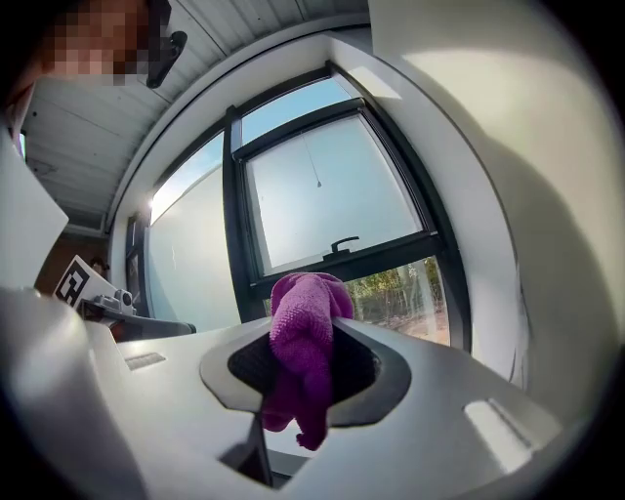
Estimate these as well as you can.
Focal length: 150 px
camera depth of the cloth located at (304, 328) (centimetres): 7
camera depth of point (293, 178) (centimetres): 74
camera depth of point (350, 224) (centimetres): 64
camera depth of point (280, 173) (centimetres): 77
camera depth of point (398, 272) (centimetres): 63
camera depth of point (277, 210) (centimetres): 74
